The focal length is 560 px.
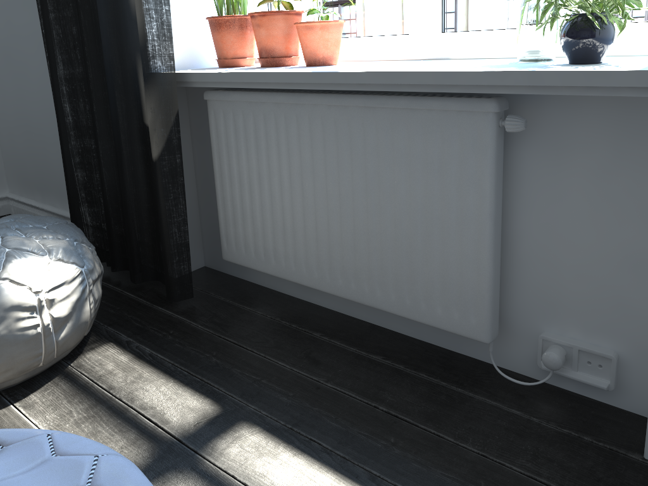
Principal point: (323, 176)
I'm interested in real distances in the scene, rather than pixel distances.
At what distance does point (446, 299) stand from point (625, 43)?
80 cm

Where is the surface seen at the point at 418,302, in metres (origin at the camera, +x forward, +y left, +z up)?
(1.46, -0.25, -0.33)

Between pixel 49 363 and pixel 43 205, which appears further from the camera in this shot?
pixel 43 205

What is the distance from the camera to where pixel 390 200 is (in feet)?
4.75

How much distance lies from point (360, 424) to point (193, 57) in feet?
4.59

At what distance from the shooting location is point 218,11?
1964mm

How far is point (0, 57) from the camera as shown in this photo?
2.76 m

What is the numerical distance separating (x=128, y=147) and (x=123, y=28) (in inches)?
15.4

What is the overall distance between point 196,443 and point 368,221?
0.68 metres

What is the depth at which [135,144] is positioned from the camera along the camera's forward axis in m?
1.89

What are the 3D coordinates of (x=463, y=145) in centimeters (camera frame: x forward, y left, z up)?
(128, -32, 7)

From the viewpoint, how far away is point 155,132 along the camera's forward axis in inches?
68.3

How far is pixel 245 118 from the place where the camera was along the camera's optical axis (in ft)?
5.69

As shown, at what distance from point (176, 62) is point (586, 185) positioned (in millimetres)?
1419

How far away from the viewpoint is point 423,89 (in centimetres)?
126

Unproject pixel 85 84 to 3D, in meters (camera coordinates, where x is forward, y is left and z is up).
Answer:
(2.00, 0.86, 0.33)

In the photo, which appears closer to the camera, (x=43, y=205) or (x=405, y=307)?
(x=405, y=307)

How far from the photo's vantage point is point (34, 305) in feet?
4.65

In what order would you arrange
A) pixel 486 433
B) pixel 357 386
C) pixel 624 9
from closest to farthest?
pixel 624 9 < pixel 486 433 < pixel 357 386

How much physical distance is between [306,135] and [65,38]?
105 centimetres

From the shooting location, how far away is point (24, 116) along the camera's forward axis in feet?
8.95

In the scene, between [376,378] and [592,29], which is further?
[376,378]

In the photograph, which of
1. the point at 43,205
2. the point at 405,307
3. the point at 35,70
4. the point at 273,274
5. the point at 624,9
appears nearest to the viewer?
the point at 624,9
